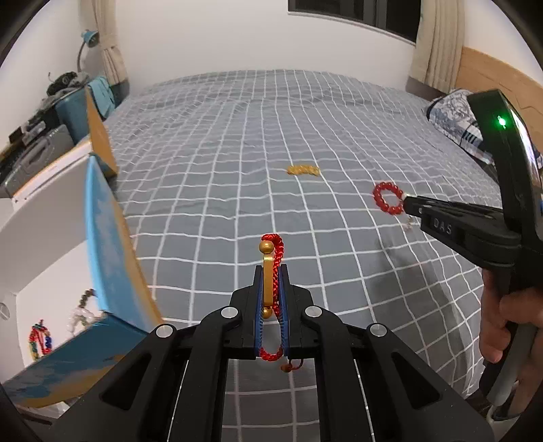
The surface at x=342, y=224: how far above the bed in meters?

It's 0.000 m up.

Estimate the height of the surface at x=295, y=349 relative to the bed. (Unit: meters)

It's 0.132 m up.

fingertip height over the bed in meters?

The drop is 0.085 m.

